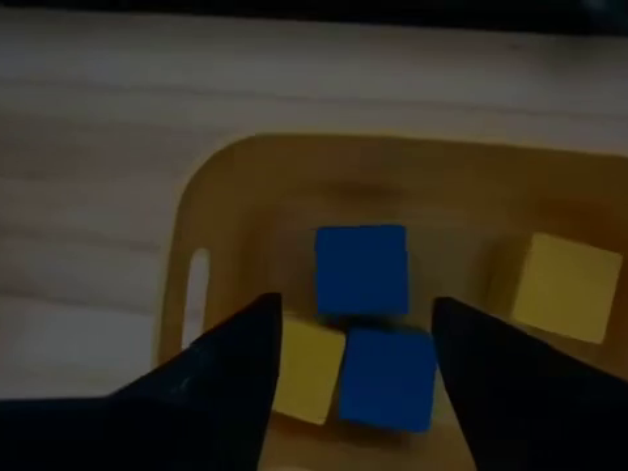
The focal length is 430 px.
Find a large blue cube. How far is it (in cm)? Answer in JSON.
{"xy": [360, 253], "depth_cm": 14.2}
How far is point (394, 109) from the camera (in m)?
0.178
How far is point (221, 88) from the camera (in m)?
0.184
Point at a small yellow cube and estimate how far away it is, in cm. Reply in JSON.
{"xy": [313, 344], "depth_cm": 14.0}
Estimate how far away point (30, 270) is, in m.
0.186
